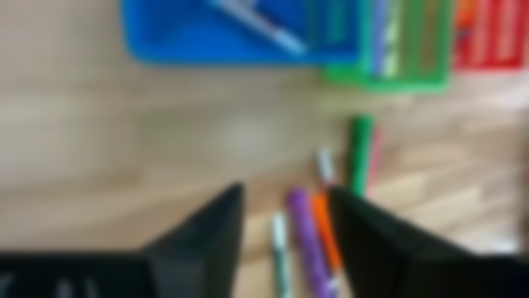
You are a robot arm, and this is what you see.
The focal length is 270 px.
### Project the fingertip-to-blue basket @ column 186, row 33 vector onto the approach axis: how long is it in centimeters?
10.7

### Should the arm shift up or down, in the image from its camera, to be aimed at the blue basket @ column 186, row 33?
up

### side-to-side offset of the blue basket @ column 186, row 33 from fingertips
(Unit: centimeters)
6.6 to the left

